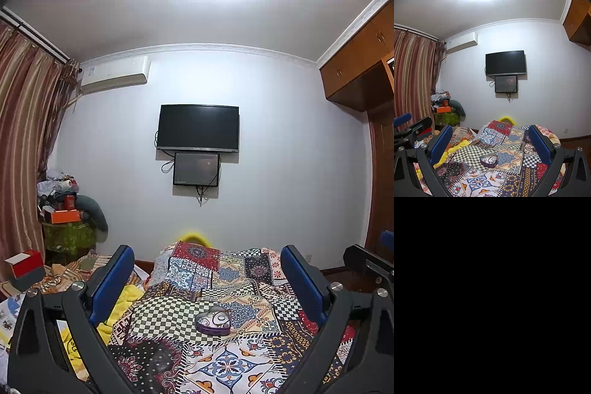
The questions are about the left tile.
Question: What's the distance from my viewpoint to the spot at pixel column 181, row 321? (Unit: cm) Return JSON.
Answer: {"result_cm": 44.2}

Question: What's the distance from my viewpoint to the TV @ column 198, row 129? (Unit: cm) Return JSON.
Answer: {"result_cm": 158.2}

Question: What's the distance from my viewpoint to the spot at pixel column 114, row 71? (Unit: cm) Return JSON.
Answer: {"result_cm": 152.3}

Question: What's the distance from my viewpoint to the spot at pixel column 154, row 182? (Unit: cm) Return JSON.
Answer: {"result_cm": 170.3}

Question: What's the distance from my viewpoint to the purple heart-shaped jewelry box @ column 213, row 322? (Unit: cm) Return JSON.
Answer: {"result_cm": 42.8}

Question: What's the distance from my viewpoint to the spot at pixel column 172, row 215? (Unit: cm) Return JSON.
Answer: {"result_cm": 171.5}

